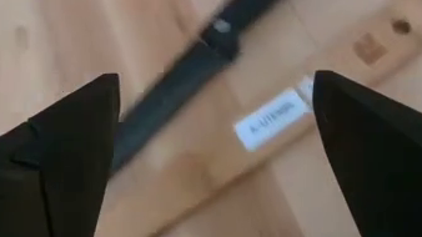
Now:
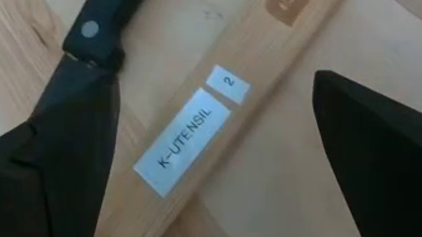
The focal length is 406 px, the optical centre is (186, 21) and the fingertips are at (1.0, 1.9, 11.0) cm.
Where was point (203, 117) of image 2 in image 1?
[288, 108]
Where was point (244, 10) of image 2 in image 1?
[334, 44]
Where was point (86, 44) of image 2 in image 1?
[218, 36]
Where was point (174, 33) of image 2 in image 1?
[277, 45]
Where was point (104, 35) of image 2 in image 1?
[231, 33]
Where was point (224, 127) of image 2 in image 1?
[301, 118]
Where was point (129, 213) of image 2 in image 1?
[222, 155]
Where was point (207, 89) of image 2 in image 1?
[295, 89]
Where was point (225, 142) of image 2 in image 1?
[301, 128]
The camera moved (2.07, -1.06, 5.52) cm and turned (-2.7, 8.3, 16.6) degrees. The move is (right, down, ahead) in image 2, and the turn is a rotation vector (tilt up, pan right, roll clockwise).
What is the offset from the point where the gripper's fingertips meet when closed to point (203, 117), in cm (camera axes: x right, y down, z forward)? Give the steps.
In image 1: (288, 108)
Lens distortion: small
With the camera's turn undone = (288, 108) rotated by (2.7, -8.3, -16.6) degrees = (244, 63)
Shift in y = 63 - 117 = -54 px
Pixels from centre = 63 - 21 = 42 px
Depth = (focal length * move down - pixels from centre * move ahead) / shift = (406 * (-1.06) - 42 * 5.52) / (-54) = (-430.36 - 231.84) / (-54) = -662.2 / (-54) = 12.3 cm
Right of the camera = (x - centre x) * depth / focal length = (203 - 186) * 12.3 / 406 = 0.5 cm
Down from the camera = (y - centre y) * depth / focal length = (117 - 21) * 12.3 / 406 = 2.9 cm
Offset = (right, down, depth) - fingertips = (0.5, 2.9, 12.3) - (1.0, 1.9, 11.0) = (-0.5, 1.0, 1.3) cm
Between the fingers? maybe
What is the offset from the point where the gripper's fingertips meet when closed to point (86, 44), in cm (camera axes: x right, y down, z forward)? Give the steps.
In image 1: (218, 36)
Lens distortion: small
With the camera's turn undone = (218, 36) rotated by (2.7, -8.3, -16.6) degrees = (160, 16)
Shift in x = 160 - 86 = 74 px
Pixels from centre = 160 - 186 = -26 px
Depth = (focal length * move right - pixels from centre * move ahead) / shift = (406 * 2.07 - (-26) * 5.52) / 74 = (840.42 - (-143.52)) / 74 = 983.94 / 74 = 13.3 cm
Right of the camera = (x - centre x) * depth / focal length = (86 - 186) * 13.3 / 406 = -3.3 cm
Down from the camera = (y - centre y) * depth / focal length = (44 - 21) * 13.3 / 406 = 0.8 cm
Offset = (right, down, depth) - fingertips = (-3.3, 0.8, 13.3) - (1.0, 1.9, 11.0) = (-4.3, -1.1, 2.3) cm
Between the fingers? no
